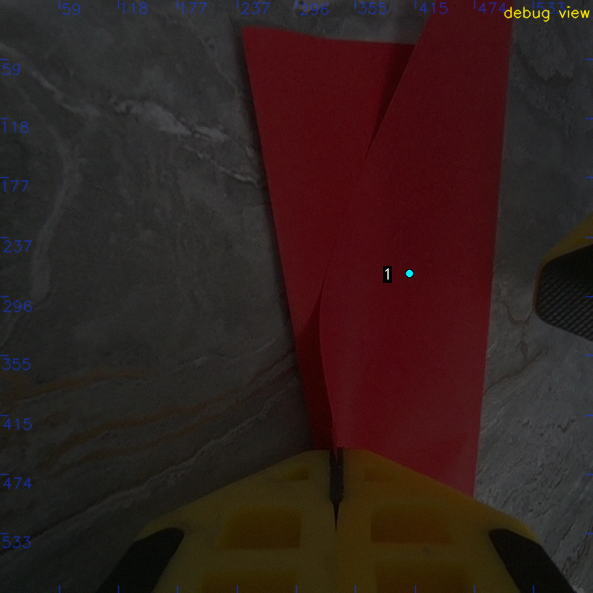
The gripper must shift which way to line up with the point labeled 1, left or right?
right
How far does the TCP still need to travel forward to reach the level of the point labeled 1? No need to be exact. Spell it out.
thirty-one millimetres
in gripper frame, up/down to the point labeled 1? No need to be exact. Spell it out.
up thirty millimetres
